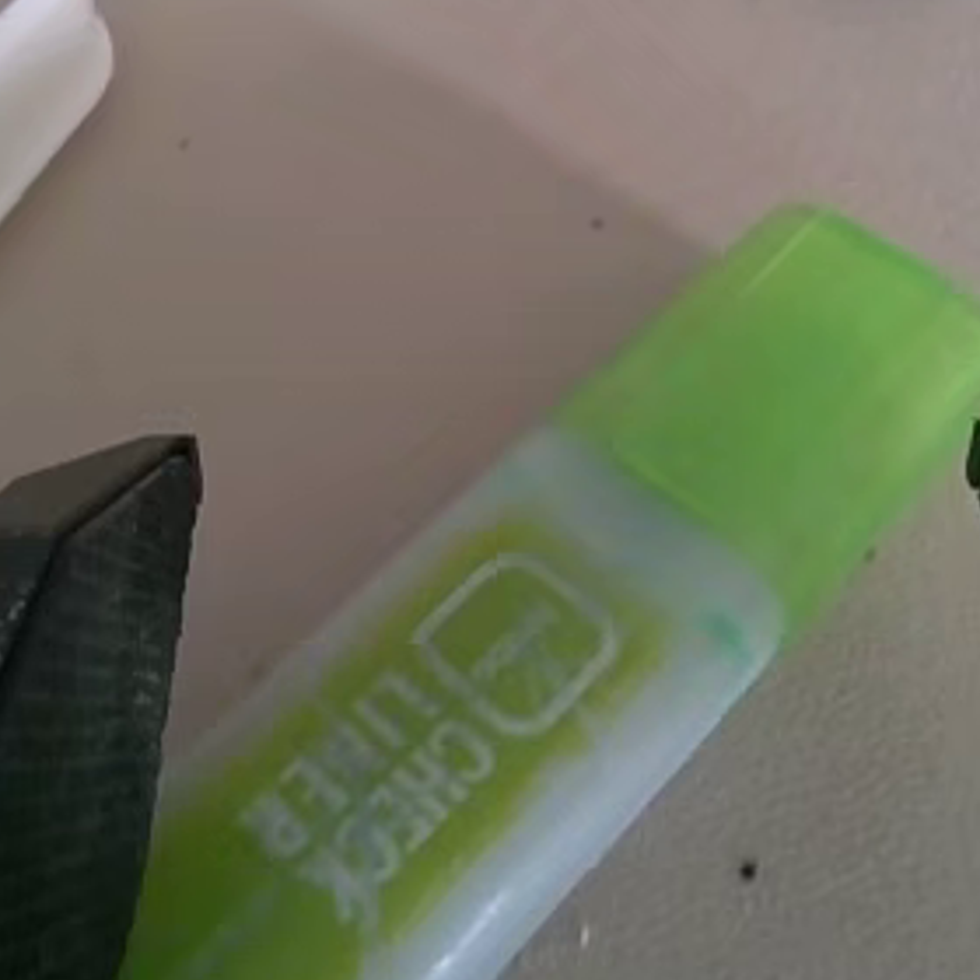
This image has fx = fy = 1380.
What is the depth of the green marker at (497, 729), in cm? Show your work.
Physical size ≈ 2.6 cm
Opposite edges: (350, 600), (618, 836)
Size in pixels = √((618 − 350)² + (836 − 600)²) = 357 px
Depth = focal length × physical size ÷ size in pixels = 1380 × 2.6 ÷ 357 = 10.1 cm
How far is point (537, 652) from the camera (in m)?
0.099
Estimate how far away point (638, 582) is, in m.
0.102
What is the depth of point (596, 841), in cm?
9.6
